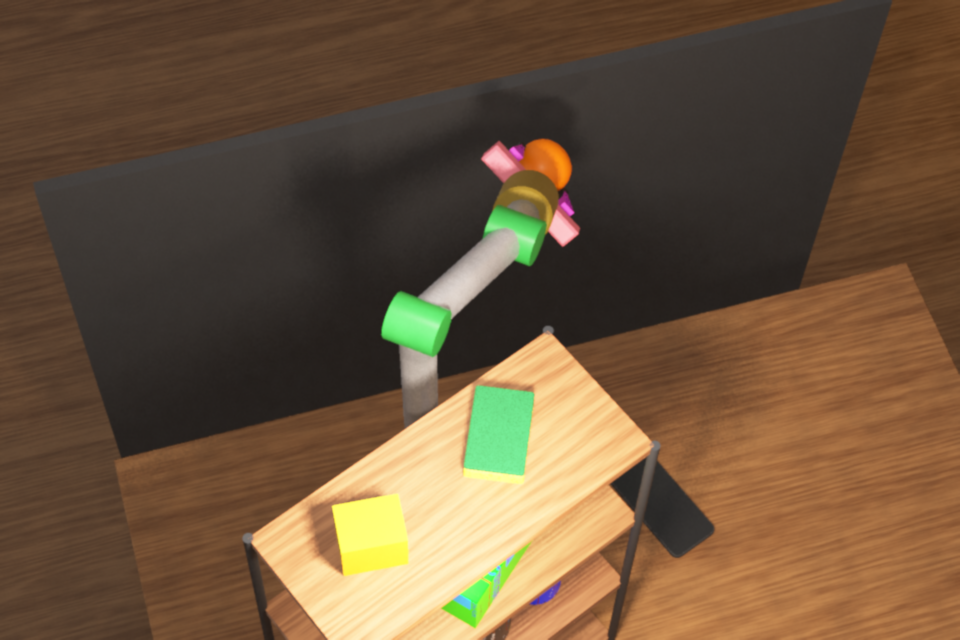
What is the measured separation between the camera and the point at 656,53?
8.624 ft

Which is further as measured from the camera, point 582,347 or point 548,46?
point 548,46

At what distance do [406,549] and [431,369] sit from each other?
0.996ft

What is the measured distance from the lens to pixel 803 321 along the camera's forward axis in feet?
9.11

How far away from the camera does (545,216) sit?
2299 millimetres

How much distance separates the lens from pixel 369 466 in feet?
6.58

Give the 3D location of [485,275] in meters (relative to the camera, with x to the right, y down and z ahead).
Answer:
(0.006, -0.051, 2.162)

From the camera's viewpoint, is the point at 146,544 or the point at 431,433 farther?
the point at 146,544

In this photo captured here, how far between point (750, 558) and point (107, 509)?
1.33 meters

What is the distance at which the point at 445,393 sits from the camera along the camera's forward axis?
106.49 inches

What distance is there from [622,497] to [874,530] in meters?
0.35

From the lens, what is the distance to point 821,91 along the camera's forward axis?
9.290 feet

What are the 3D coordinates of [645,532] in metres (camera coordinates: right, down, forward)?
(0.226, 0.291, 2.604)

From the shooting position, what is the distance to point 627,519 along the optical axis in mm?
2187

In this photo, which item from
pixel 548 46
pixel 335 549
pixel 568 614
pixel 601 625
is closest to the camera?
pixel 335 549

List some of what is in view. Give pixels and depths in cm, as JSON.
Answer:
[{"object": "phone", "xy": [666, 509], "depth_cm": 261.3}]

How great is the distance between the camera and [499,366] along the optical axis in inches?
81.41

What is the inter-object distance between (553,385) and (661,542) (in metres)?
0.60
